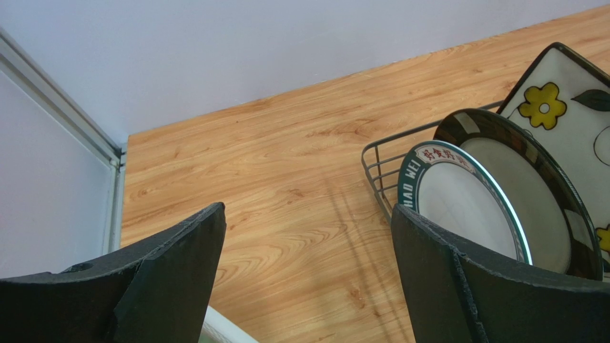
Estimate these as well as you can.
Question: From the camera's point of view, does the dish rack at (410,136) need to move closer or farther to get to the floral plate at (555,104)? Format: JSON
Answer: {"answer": "closer"}

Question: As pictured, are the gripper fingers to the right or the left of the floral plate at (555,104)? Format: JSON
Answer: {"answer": "left"}

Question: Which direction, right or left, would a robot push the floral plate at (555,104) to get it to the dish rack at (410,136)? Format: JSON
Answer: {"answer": "left"}

